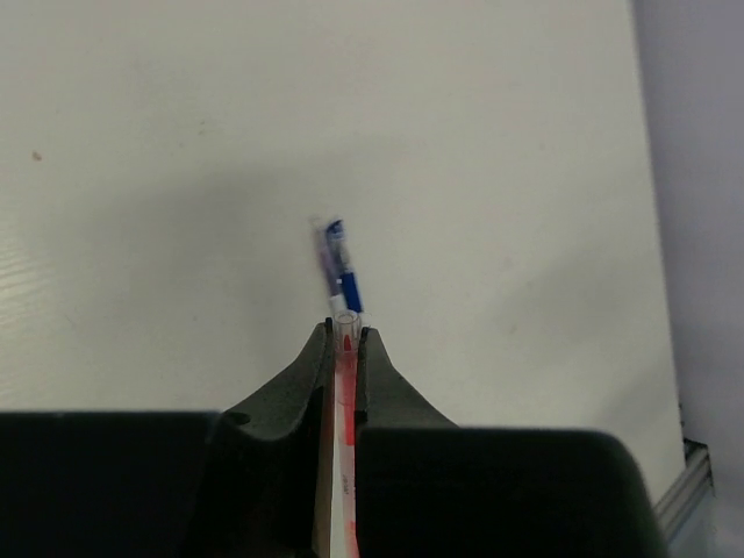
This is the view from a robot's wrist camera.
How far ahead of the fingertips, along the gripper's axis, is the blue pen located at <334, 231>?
14.1 centimeters
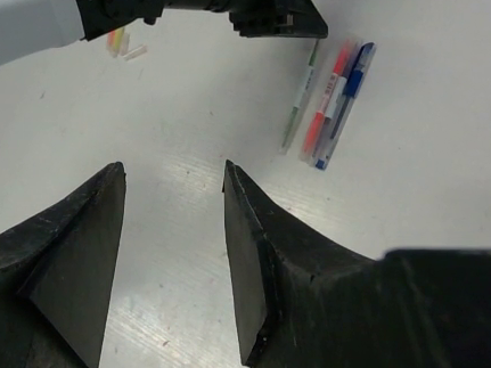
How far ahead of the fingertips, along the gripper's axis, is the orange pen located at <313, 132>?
21.4 centimeters
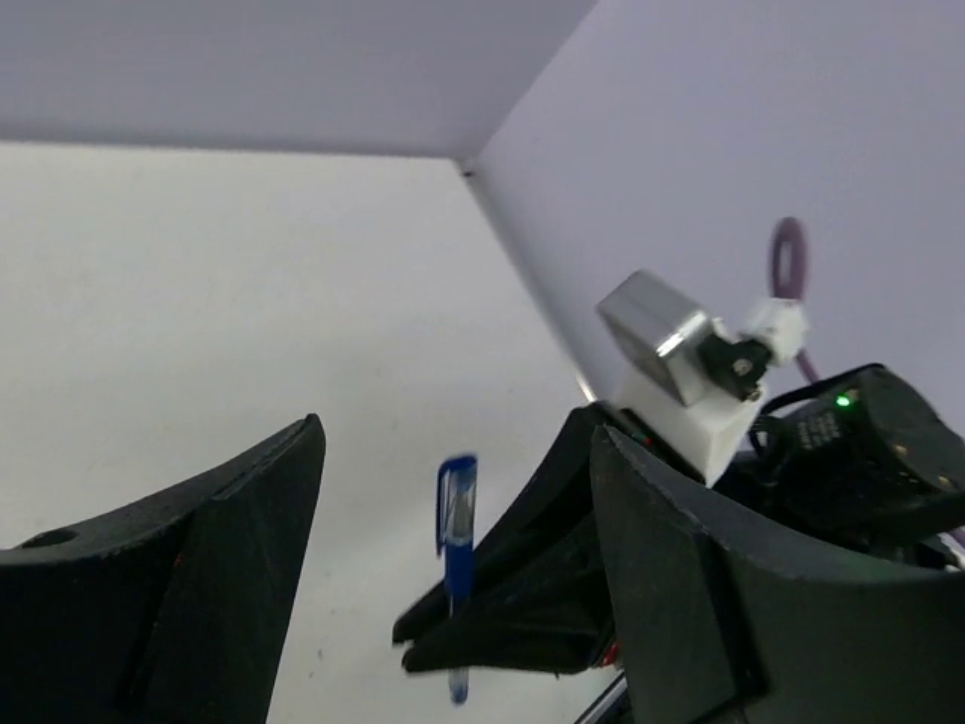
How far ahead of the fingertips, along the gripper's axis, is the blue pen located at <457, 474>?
1.2 centimeters
